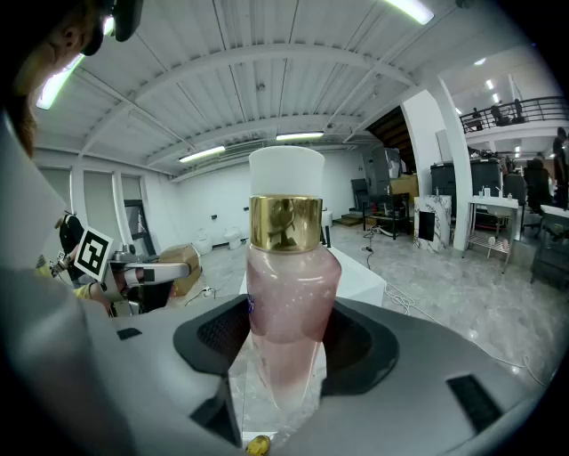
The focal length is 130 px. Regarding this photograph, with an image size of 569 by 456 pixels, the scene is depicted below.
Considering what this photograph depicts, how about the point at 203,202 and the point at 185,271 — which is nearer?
the point at 185,271

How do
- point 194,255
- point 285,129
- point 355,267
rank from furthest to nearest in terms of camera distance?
1. point 285,129
2. point 194,255
3. point 355,267

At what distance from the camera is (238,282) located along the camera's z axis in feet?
6.114

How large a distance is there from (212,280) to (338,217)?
4.099 m

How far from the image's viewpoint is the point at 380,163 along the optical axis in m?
2.702

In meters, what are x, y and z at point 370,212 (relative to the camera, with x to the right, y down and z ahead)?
(2.463, -0.478, 3.521)

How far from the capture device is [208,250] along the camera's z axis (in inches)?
149.81

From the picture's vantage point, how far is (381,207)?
281.9 centimetres

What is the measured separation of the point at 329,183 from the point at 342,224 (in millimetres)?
1490

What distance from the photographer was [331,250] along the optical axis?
103.2cm

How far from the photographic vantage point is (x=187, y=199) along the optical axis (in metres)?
3.831

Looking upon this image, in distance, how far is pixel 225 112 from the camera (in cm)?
189.6

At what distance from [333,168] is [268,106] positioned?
9.757 ft

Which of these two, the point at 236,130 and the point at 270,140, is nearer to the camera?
the point at 236,130

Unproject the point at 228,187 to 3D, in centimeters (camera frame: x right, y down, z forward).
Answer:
(-178.4, -130.5, 396.1)

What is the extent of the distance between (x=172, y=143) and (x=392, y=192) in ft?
16.146

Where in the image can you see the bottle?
[290,294]

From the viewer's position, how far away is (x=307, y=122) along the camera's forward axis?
8.112ft
